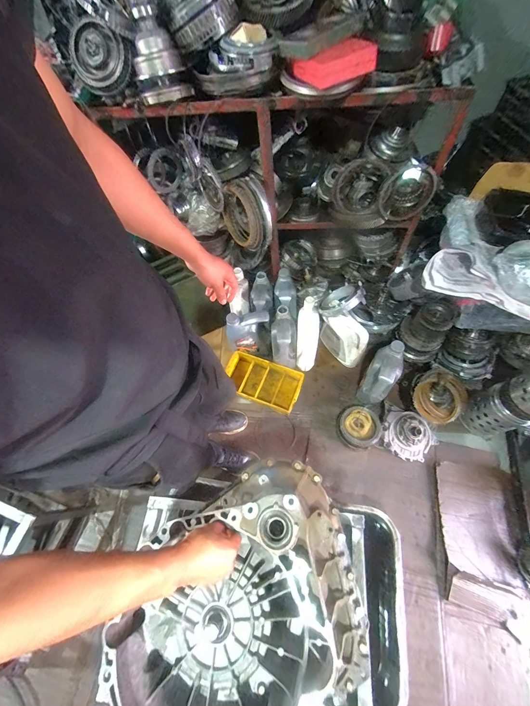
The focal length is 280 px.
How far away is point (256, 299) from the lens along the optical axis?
1.277 metres

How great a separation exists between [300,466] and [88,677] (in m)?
1.062

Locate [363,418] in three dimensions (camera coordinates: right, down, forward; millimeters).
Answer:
(426, 284, 1220)

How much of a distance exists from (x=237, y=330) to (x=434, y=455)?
0.982 meters

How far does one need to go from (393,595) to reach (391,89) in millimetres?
1577

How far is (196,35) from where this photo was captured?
0.827 m

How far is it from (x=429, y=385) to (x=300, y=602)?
0.961 m

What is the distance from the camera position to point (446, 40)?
90.6 centimetres

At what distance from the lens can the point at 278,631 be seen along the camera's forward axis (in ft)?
1.668

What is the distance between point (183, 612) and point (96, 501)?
821 mm

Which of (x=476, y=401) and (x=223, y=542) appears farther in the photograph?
(x=476, y=401)

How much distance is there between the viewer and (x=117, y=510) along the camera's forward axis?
43.43 inches

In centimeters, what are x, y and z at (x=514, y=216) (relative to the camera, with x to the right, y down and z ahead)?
(102.4, -55.9, 117.4)

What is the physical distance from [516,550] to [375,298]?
110.3cm

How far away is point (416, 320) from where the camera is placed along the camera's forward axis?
1.139 m

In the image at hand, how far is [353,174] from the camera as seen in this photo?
1096 mm

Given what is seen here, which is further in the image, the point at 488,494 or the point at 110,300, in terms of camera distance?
the point at 488,494

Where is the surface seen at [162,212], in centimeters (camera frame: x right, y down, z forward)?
(-17.1, -23.4, 46.7)

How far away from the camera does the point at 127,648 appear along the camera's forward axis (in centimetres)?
46.7

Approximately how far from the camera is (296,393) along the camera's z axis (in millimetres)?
1247

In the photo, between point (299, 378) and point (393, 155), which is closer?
point (393, 155)

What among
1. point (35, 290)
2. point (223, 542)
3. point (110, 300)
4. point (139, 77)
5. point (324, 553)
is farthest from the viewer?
point (139, 77)

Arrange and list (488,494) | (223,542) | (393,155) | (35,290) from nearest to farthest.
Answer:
(35,290) < (223,542) < (393,155) < (488,494)
